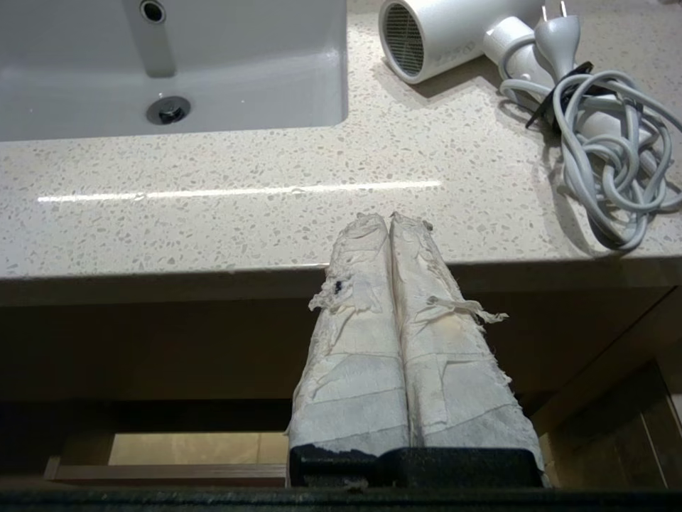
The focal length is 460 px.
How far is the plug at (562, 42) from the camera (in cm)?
31.0
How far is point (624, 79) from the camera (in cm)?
29.2
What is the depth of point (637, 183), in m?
0.30
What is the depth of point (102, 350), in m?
0.45
